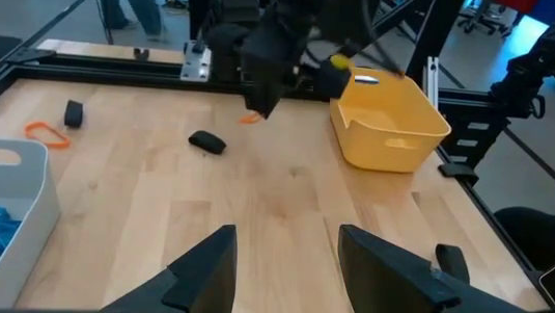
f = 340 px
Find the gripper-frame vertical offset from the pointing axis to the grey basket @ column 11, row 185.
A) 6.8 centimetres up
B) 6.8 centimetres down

B)

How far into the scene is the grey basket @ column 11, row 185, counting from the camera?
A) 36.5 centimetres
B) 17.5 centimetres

A)

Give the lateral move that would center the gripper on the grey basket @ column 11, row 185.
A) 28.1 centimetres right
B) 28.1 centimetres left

B)

